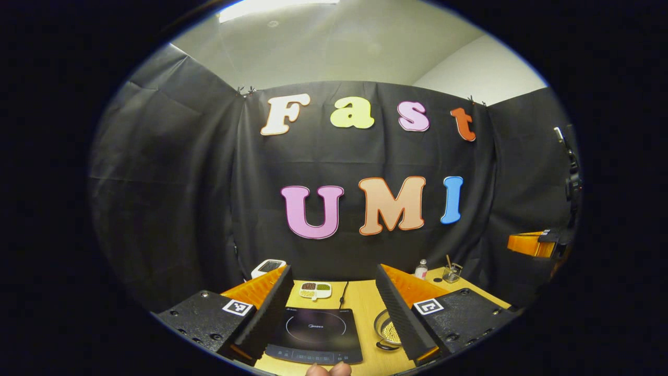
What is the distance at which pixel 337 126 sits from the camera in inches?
30.12

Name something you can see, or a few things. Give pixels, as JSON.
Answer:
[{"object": "induction cooktop", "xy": [316, 334]}]

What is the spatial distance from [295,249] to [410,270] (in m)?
0.654

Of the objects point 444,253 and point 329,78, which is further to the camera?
point 329,78

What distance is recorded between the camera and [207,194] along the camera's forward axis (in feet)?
2.107

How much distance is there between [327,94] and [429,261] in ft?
3.972

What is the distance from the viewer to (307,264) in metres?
0.786

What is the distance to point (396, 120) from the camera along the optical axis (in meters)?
0.744

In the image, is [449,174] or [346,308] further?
[449,174]

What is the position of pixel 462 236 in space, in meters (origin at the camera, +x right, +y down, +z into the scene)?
(0.765, 0.309, 0.741)

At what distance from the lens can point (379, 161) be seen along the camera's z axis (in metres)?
0.750

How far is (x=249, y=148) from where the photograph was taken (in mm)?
795

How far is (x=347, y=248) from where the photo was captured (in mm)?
773

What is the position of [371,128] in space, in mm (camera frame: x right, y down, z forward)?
(185, -352, 754)

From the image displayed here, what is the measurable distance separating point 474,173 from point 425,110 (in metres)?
0.498

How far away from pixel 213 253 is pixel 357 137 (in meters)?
0.990

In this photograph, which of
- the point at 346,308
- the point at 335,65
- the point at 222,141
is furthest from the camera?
the point at 335,65

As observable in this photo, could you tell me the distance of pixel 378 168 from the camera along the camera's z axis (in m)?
0.751
